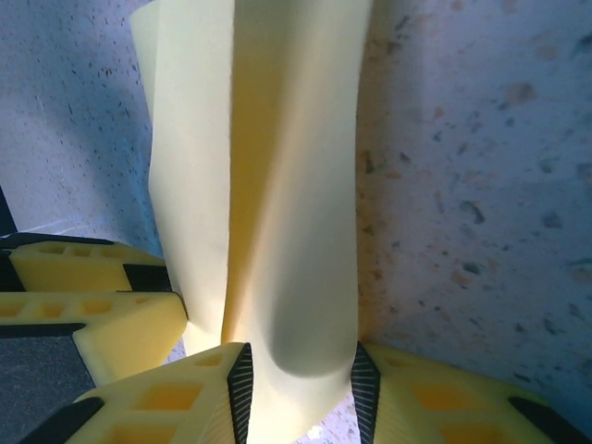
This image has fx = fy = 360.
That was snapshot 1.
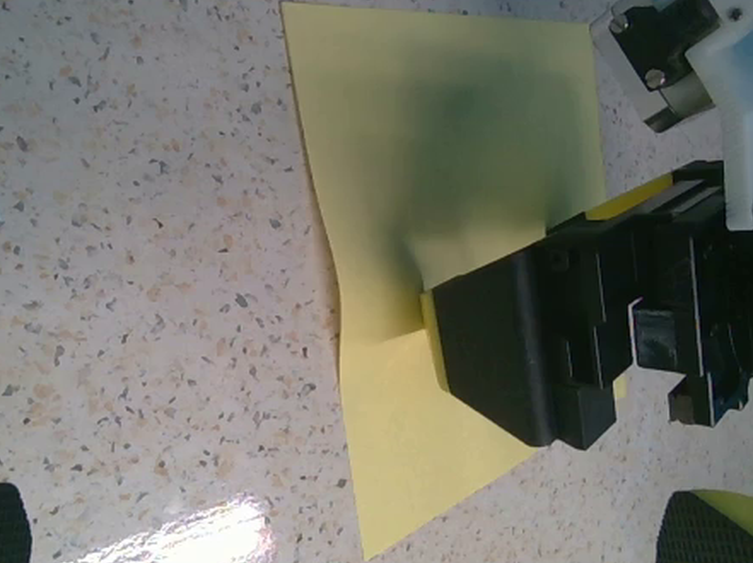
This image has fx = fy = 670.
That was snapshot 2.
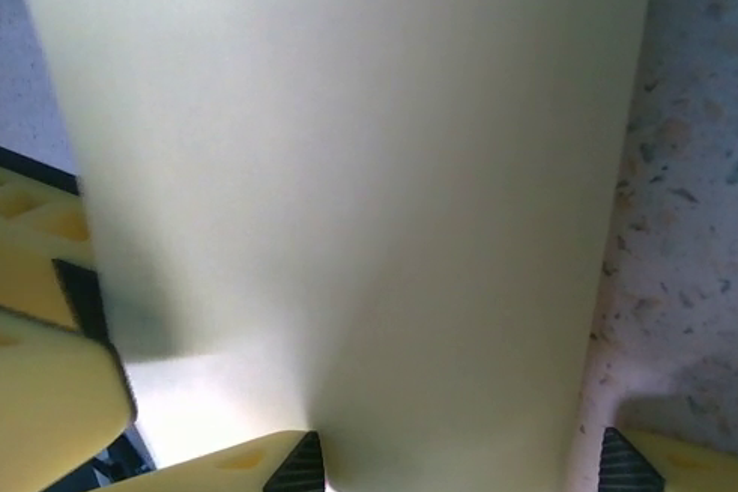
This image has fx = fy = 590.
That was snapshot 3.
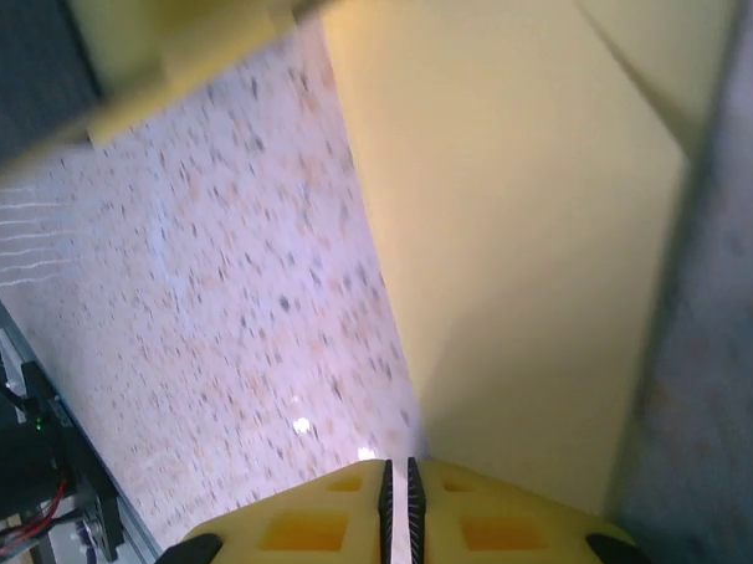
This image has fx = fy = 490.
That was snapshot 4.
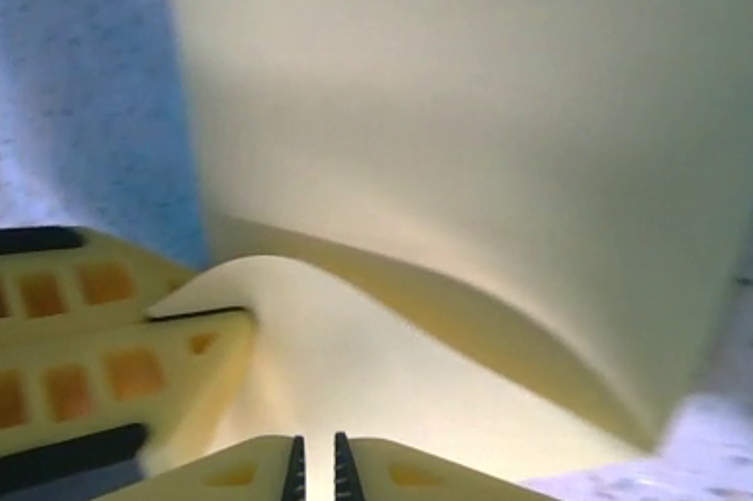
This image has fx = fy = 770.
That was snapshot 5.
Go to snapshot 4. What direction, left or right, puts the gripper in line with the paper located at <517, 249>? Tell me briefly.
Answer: Right, judging by the image.
